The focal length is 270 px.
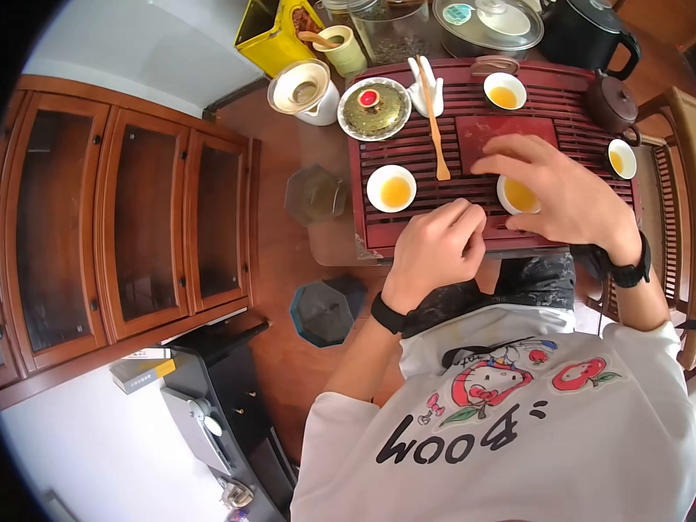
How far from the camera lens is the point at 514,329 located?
38.2cm

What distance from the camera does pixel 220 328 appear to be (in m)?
1.399

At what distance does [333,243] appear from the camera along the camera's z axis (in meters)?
0.415

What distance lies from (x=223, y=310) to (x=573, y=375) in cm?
120.3

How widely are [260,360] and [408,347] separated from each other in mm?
1024

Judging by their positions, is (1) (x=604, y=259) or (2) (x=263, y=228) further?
(2) (x=263, y=228)

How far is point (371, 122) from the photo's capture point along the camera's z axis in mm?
262

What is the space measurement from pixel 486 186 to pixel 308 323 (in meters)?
0.772

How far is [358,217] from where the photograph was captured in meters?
0.346

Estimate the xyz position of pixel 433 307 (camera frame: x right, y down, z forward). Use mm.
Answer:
(161, 88, 483)

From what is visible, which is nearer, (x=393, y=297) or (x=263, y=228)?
(x=393, y=297)

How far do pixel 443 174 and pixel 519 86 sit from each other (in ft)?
0.521

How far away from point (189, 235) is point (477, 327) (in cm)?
97.2

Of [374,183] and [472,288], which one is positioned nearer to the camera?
[374,183]

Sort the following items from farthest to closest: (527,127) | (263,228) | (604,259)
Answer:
(263,228) → (527,127) → (604,259)

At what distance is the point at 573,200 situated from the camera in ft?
0.527

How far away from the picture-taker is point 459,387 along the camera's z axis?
0.293m

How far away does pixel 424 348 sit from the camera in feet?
1.528

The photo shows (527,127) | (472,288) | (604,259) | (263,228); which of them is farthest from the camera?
(263,228)

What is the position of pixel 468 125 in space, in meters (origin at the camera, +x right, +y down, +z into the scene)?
(0.148, -0.177, 0.288)

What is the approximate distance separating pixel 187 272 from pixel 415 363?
2.796 ft

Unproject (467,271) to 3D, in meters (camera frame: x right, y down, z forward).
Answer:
(0.132, 0.012, 0.278)

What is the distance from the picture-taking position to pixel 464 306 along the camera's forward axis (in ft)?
1.604
